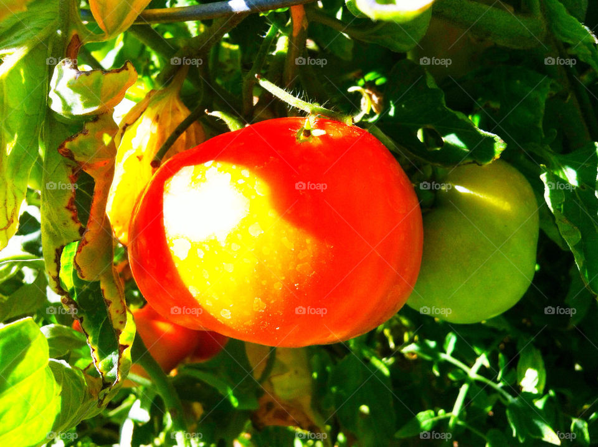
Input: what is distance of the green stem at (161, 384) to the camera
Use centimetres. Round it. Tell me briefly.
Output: 34 cm from the camera.
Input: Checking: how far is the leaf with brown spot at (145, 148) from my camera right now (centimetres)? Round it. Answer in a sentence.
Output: It's roughly 28 cm from the lens.
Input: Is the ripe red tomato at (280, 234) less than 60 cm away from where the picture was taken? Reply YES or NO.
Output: YES
